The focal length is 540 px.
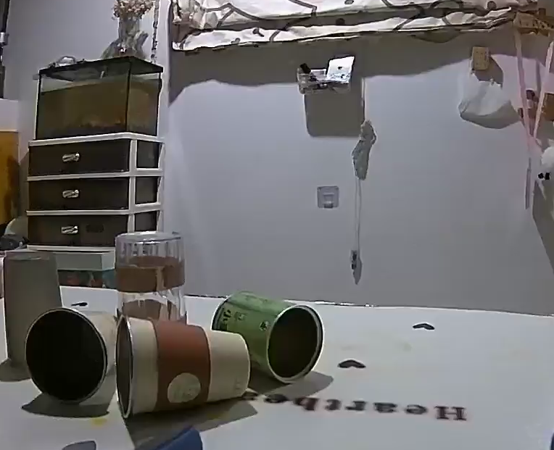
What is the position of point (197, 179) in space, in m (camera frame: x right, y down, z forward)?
(-0.216, -0.125, 1.454)

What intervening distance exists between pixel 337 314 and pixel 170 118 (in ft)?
3.06

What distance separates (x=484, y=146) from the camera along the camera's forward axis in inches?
49.23

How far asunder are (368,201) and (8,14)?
1.36 m

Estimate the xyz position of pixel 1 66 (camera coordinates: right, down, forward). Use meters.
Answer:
(-0.921, -0.535, 1.559)

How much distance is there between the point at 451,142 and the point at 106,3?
3.552 feet

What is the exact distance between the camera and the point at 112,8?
147.9 cm

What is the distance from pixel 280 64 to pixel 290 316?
0.99 meters

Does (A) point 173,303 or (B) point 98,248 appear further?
(B) point 98,248

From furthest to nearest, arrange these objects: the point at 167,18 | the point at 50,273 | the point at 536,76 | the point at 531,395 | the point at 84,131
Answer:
the point at 167,18
the point at 84,131
the point at 536,76
the point at 50,273
the point at 531,395

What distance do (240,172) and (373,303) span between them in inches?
19.17

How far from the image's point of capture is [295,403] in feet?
1.44

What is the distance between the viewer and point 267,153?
1.40 meters

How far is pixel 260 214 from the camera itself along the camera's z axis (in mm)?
1418

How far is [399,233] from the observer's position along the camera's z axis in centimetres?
132.8

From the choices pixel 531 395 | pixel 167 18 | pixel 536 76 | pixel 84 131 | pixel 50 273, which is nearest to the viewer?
pixel 531 395

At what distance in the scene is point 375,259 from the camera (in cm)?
134.8

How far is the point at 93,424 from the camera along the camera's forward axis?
0.40 metres

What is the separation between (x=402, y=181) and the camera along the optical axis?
51.86 inches

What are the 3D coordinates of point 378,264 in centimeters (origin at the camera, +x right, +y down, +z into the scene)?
(25.5, 10.0, 134.8)

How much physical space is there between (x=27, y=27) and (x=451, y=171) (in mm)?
1393

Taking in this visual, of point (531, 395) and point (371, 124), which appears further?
point (371, 124)

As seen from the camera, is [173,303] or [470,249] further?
[470,249]
